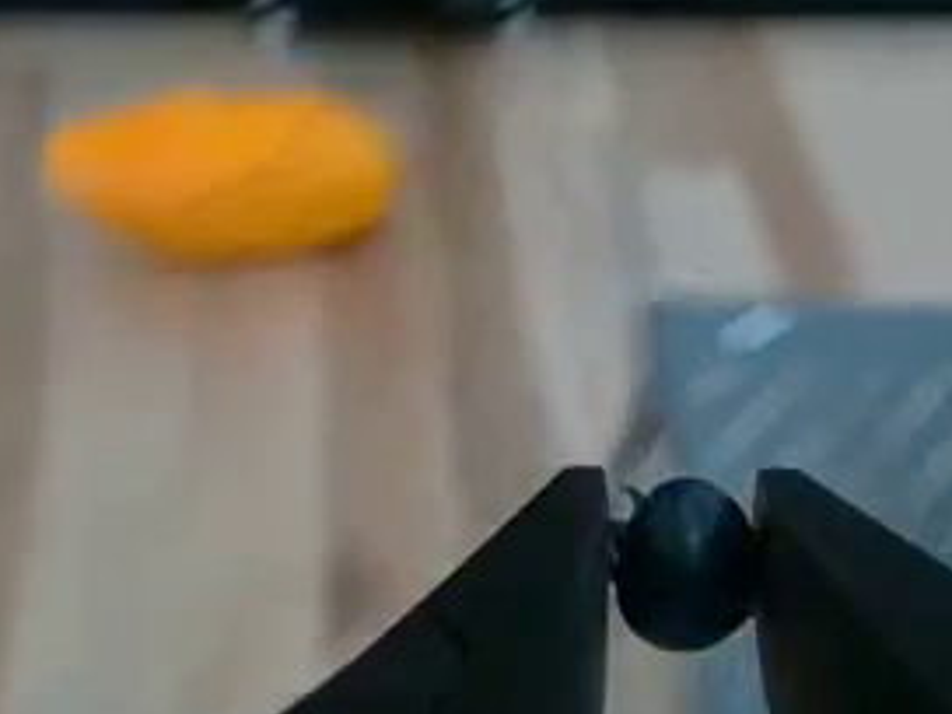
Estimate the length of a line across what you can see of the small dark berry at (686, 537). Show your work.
True span ≈ 1.6 cm
Edge pixels: (686, 477), (686, 649)
Span in pixels = 649 − 477 = 172 px
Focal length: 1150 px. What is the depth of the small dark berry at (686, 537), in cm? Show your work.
Depth = focal length × true span / span in pixels = 1150 × 1.6 / 172 = 10.7 cm
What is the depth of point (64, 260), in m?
0.410
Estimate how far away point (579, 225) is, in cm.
45.0
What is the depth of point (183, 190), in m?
0.385
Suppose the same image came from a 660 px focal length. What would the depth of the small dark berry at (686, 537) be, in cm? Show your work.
Depth = focal length × true span / span in pixels = 660 × 1.6 / 172 = 6.1 cm
